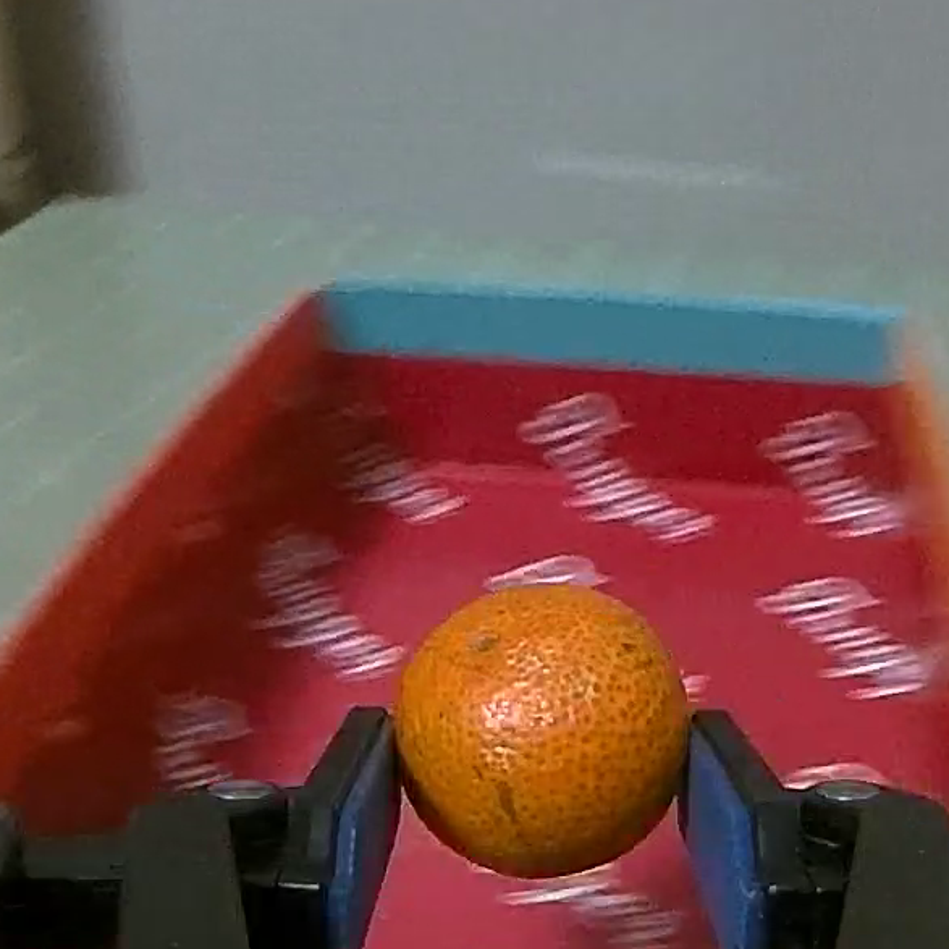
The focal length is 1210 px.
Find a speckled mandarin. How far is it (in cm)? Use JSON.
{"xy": [540, 731], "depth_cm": 12.1}
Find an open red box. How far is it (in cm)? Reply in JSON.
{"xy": [658, 497], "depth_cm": 34.5}
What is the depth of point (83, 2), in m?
0.65
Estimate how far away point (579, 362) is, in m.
0.34
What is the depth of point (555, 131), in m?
0.59
